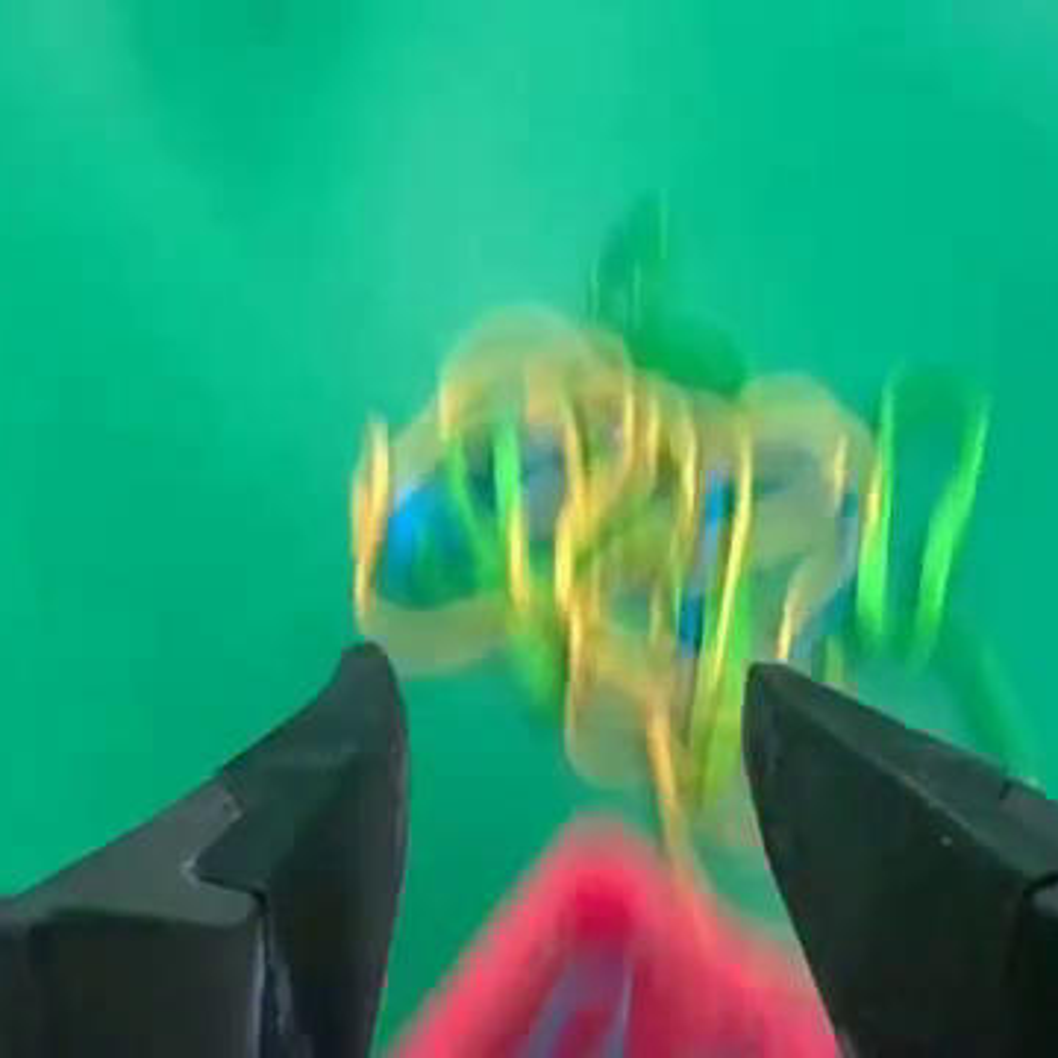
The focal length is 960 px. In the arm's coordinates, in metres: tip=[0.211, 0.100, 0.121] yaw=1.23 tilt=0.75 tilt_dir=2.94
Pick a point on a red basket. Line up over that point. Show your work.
Red basket: at (595, 915)
Going straight down, the gripper lands at: (608, 808)
Error right in the image ≈ -0.003 m
Error up in the image ≈ -0.023 m
Image right, in the arm's axes = (cos(yaw), sin(yaw)) = (cos(1.23), sin(1.23)) = (0.334, 0.942)
Image up, in the arm's axes = (-sin(yaw), cos(yaw)) = (-0.942, 0.334)
Move = error right · image right + error up · image up = -0.003 · (0.334, 0.942) + (-0.023) · (-0.942, 0.334) = (0.021, -0.011) m
Goal = tip + move = (0.211, 0.100) + (0.021, -0.011) = (0.232, 0.089) m
Length of the move = √(0.021² + (-0.011)²) = 0.024 m
Lined up before moving (within 0.02 m)? 0.024 ≥ 0.02, so no
